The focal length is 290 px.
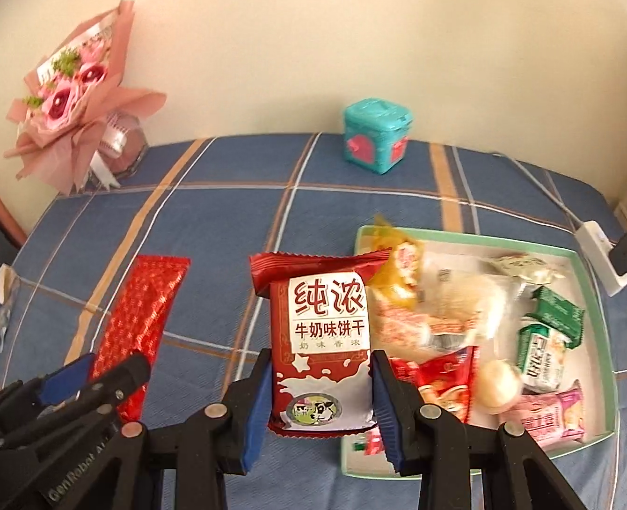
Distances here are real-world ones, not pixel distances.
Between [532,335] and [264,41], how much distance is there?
1.716 feet

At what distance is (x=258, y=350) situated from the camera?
0.25m

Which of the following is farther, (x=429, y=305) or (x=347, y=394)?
(x=429, y=305)

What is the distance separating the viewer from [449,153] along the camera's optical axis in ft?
1.40

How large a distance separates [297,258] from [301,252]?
0.20 m

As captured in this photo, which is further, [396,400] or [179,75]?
[179,75]

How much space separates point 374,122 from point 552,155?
37.8 centimetres

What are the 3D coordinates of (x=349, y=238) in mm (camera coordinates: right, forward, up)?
(40, 321, 19)

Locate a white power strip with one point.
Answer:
(603, 256)

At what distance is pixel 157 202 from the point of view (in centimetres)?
40.2

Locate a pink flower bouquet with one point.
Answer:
[76,101]

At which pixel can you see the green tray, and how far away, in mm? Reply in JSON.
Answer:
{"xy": [505, 262], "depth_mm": 260}

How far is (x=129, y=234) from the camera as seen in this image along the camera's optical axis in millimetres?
366

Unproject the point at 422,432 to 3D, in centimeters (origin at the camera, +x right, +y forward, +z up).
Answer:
(3.1, 6.6, -5.0)

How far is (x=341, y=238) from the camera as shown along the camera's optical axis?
1.056 ft

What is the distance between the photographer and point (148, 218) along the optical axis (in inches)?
15.03

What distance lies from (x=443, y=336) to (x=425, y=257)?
12.3 cm

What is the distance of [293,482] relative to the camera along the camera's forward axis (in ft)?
0.58

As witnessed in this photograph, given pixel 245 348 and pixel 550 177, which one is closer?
pixel 245 348

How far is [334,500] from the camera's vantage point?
16.4 centimetres

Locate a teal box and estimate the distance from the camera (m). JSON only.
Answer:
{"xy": [377, 140], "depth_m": 0.352}
